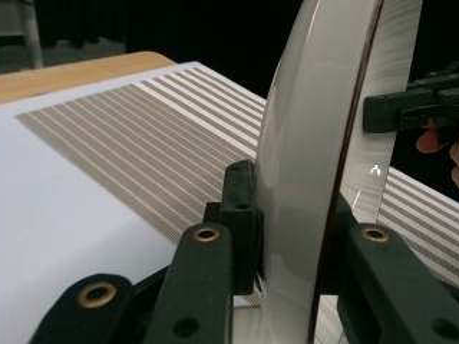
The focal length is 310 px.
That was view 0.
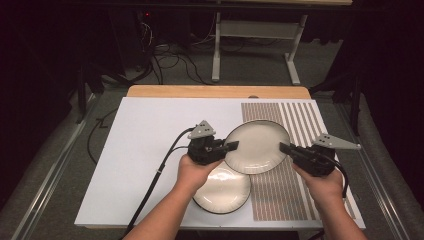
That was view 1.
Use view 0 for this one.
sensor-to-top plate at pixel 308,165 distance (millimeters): 66
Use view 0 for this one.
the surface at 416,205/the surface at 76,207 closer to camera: surface at 76,207
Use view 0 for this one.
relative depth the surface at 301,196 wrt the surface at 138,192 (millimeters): -215
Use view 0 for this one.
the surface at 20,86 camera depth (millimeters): 379
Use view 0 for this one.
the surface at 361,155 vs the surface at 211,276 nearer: surface at 211,276
